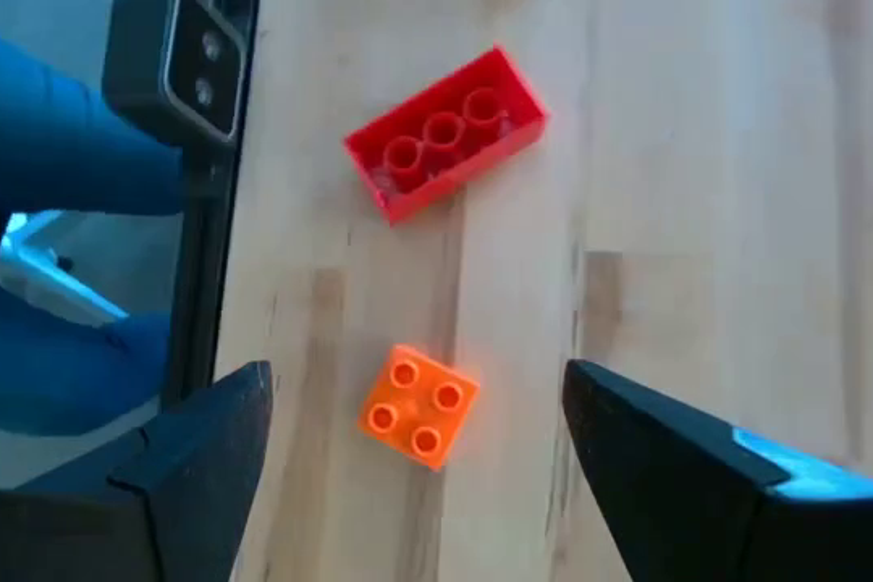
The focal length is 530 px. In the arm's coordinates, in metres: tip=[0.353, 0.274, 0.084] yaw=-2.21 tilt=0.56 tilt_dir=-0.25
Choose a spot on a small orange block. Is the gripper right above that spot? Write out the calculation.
Small orange block: pixel (421, 406)
Going straight down, the gripper lands at: (454, 378)
Error right in the image: about -0.011 m
Error up in the image: about -0.008 m
Image right, in the arm's axes = (cos(yaw), sin(yaw)) = (cos(-2.21), sin(-2.21)) = (-0.597, -0.803)
Image up, in the arm's axes = (-sin(yaw), cos(yaw)) = (0.803, -0.597)
Move = error right * image right + error up * image up = -0.011 * (-0.597, -0.803) + (-0.008) * (0.803, -0.597) = (0.000, 0.014) m
Target = tip + move = (0.353, 0.274) + (0.000, 0.014) = (0.353, 0.288) m
Distance to move = sqrt(0.000^2 + 0.014^2) = 0.014 m
Lined up (within 0.02 m)? 0.014 < 0.02, so yes
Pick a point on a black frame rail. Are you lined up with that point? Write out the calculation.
Black frame rail: pixel (210, 243)
Going straight down, the gripper lands at: (454, 378)
Error right in the image: about -0.098 m
Error up in the image: about 0.055 m
Image right, in the arm's axes = (cos(yaw), sin(yaw)) = (cos(-2.21), sin(-2.21)) = (-0.597, -0.803)
Image up, in the arm's axes = (-sin(yaw), cos(yaw)) = (0.803, -0.597)
Move = error right * image right + error up * image up = -0.098 * (-0.597, -0.803) + 0.055 * (0.803, -0.597) = (0.103, 0.046) m
Target = tip + move = (0.353, 0.274) + (0.103, 0.046) = (0.456, 0.320) m
Distance to move = sqrt(0.103^2 + 0.046^2) = 0.113 m
Lined up (within 0.02 m)? 0.113 >= 0.02, so no
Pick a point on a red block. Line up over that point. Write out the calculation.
Red block: pixel (445, 130)
Going straight down, the gripper lands at: (454, 378)
Error right in the image: about -0.001 m
Error up in the image: about 0.088 m
Image right, in the arm's axes = (cos(yaw), sin(yaw)) = (cos(-2.21), sin(-2.21)) = (-0.597, -0.803)
Image up, in the arm's axes = (-sin(yaw), cos(yaw)) = (0.803, -0.597)
Move = error right * image right + error up * image up = -0.001 * (-0.597, -0.803) + 0.088 * (0.803, -0.597) = (0.071, -0.052) m
Target = tip + move = (0.353, 0.274) + (0.071, -0.052) = (0.424, 0.222) m
Distance to move = sqrt(0.071^2 + (-0.052)^2) = 0.088 m
Lined up already (within 0.02 m)? 0.088 >= 0.02, so no
